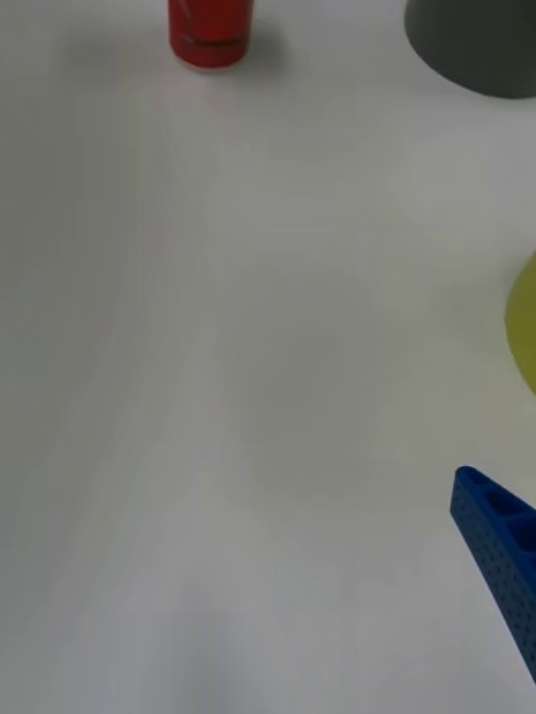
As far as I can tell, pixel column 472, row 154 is 49 centimeters from the camera.
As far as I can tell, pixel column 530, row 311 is 40 centimeters from the camera.
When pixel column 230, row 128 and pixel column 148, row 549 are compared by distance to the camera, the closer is pixel column 148, row 549.
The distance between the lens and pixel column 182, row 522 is 34 centimeters.
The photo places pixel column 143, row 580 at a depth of 32 centimeters.
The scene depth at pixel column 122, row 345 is 37 centimeters.
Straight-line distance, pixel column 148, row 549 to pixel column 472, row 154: 37 centimeters.
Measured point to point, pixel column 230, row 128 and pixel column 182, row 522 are 28 centimeters apart.
